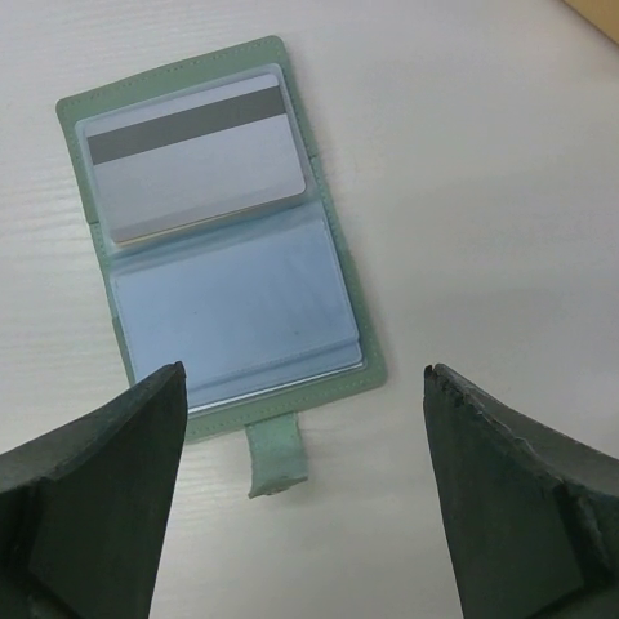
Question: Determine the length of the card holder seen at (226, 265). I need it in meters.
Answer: My estimate is 0.160 m.

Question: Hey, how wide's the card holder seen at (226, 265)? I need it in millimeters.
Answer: Looks like 102 mm.

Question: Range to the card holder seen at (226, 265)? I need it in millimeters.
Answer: Estimated at 233 mm.

